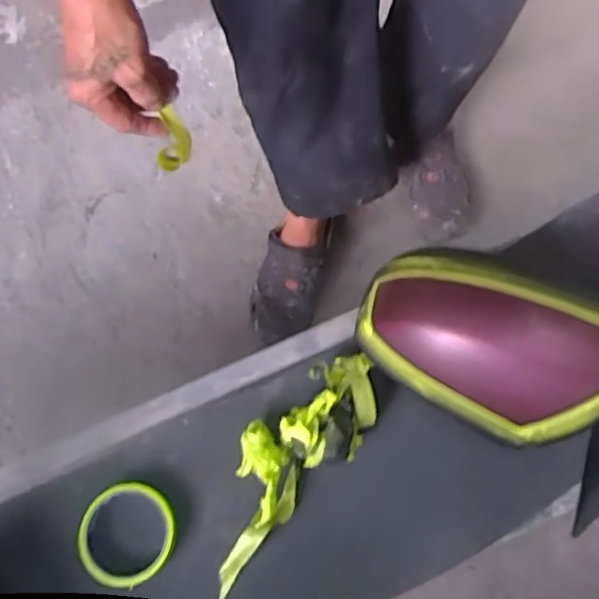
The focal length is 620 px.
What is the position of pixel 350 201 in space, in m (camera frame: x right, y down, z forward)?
(0.071, -0.138, 0.872)

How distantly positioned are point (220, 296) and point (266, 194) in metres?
0.198

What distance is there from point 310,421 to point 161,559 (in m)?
0.191

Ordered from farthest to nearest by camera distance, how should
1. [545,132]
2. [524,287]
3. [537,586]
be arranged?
[545,132] > [537,586] > [524,287]

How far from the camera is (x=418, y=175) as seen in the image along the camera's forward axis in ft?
3.283

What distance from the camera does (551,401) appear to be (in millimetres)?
583

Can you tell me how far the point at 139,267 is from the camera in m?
1.055

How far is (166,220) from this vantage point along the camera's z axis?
1083 millimetres

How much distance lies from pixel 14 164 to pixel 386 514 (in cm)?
91.6

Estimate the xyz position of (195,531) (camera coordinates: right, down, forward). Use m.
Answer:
(-0.100, 0.223, 0.601)

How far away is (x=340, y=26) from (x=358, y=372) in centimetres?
34.8

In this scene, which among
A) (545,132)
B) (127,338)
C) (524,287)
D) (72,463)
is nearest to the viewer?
(524,287)

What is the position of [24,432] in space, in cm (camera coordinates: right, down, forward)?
(-42.1, 20.4, 94.9)

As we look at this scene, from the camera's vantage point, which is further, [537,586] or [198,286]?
[198,286]

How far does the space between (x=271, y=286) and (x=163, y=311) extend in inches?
7.55

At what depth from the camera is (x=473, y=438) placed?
2.152 feet

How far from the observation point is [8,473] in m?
0.631

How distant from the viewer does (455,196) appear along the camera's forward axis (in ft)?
3.297

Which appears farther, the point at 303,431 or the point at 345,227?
the point at 345,227

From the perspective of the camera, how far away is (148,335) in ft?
3.301

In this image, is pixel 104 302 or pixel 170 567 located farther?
pixel 104 302

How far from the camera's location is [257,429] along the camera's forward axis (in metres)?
0.600

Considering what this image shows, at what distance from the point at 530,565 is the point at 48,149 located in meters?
1.054
